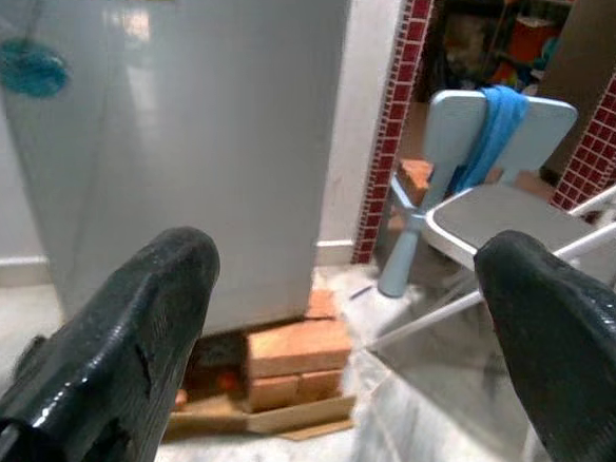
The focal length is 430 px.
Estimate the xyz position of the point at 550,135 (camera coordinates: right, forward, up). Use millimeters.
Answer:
(585, 1012, 230)

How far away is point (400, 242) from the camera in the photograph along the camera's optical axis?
1.193m

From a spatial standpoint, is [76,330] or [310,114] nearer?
[76,330]

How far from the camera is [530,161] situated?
41.58 inches

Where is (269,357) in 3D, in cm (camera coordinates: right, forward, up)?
(-7.5, 81.4, -24.4)

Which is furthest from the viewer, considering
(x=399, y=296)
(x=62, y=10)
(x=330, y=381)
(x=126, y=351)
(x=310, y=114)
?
(x=399, y=296)

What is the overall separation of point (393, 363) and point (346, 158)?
553 mm

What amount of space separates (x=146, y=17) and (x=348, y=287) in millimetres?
931

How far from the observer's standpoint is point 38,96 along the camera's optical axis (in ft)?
1.652

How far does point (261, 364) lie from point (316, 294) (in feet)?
0.691

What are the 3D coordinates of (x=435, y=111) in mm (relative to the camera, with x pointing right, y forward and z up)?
(285, 947, 269)

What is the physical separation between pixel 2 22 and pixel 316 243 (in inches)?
21.37

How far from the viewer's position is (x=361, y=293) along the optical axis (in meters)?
1.242

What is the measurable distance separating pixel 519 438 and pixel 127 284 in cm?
107.4

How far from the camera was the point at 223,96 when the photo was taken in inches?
22.65

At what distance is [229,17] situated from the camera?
52.3cm

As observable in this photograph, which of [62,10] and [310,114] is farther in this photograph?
[310,114]

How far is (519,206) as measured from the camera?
0.947 m

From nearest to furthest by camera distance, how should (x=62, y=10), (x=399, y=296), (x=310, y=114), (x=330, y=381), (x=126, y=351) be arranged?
(x=126, y=351) → (x=62, y=10) → (x=310, y=114) → (x=330, y=381) → (x=399, y=296)

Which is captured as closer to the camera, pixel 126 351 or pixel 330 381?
pixel 126 351

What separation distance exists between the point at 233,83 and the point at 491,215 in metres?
0.615

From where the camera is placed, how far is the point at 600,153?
1.467 meters

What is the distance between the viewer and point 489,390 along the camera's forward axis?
1004 millimetres
